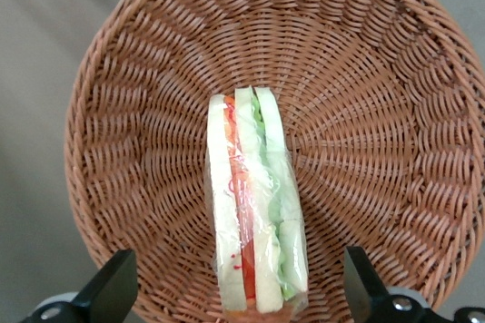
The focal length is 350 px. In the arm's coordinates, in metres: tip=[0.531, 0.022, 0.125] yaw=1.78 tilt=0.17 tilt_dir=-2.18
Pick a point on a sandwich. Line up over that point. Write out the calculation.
Sandwich: at (254, 210)
Where the gripper would land: (247, 218)
Offset right in the picture: about 0.003 m
Offset up in the picture: about 0.003 m
Picture right, in the arm's axes = (cos(yaw), sin(yaw)) = (cos(1.78), sin(1.78)) = (-0.208, 0.978)
Picture up, in the arm's axes = (-sin(yaw), cos(yaw)) = (-0.978, -0.208)
Move = offset right * picture right + offset up * picture up = 0.003 * (-0.208, 0.978) + 0.003 * (-0.978, -0.208) = (-0.004, 0.002) m
Goal = tip + move = (0.531, 0.022) + (-0.004, 0.002) = (0.527, 0.024) m
Distance to move = sqrt((-0.004)^2 + 0.002^2) = 0.004 m
Lined up to begin with (within 0.02 m)? 0.004 < 0.02, so yes
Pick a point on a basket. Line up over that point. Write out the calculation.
Basket: at (407, 83)
Where the gripper would land: (247, 218)
Offset right in the picture: about 0.106 m
Offset up in the picture: about 0.078 m
Picture right, in the arm's axes = (cos(yaw), sin(yaw)) = (cos(1.78), sin(1.78)) = (-0.208, 0.978)
Picture up, in the arm's axes = (-sin(yaw), cos(yaw)) = (-0.978, -0.208)
Move = offset right * picture right + offset up * picture up = 0.106 * (-0.208, 0.978) + 0.078 * (-0.978, -0.208) = (-0.098, 0.087) m
Goal = tip + move = (0.531, 0.022) + (-0.098, 0.087) = (0.433, 0.109) m
Distance to move = sqrt((-0.098)^2 + 0.087^2) = 0.131 m
Lined up to begin with (within 0.02 m)? 0.131 >= 0.02, so no
